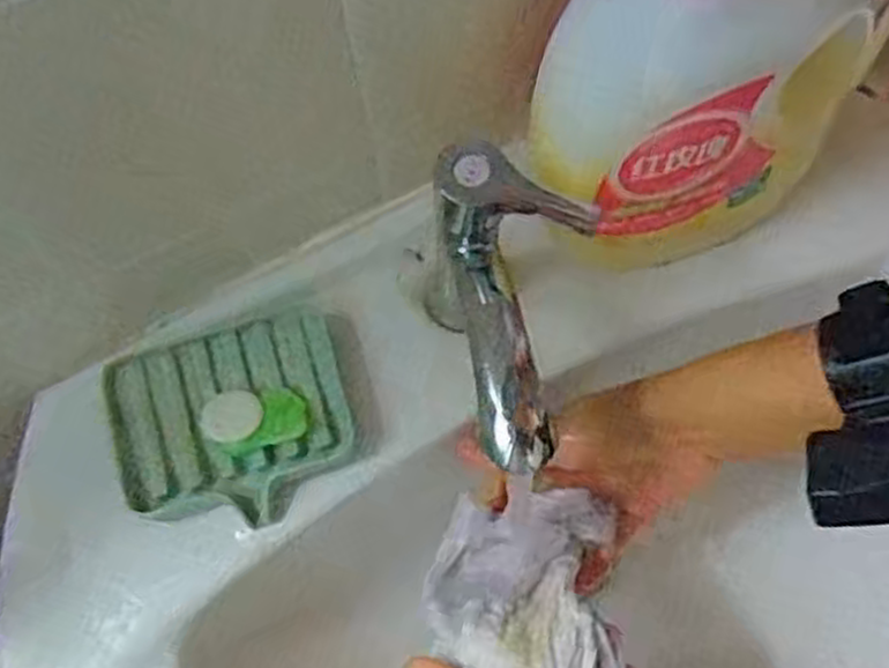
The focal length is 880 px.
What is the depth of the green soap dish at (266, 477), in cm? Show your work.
Edge pixels: (108, 418), (374, 420)
Real size: about 12.7 cm
Size in pixels = sqrt((374 - 108)^2 + (420 - 418)^2) = 266 px
Distance from the camera = focal length * real size / size in pixels = 880 * 12.7 / 266 = 42.0 cm
